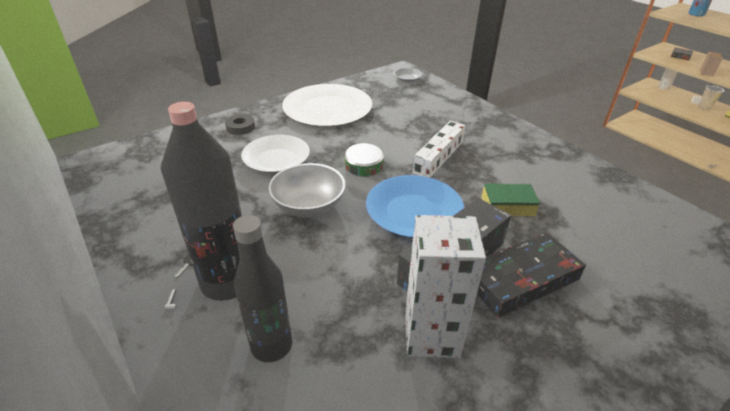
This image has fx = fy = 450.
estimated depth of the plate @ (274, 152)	104 cm.
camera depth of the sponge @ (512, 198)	87 cm.
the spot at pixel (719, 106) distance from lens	231 cm.
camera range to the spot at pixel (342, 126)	114 cm.
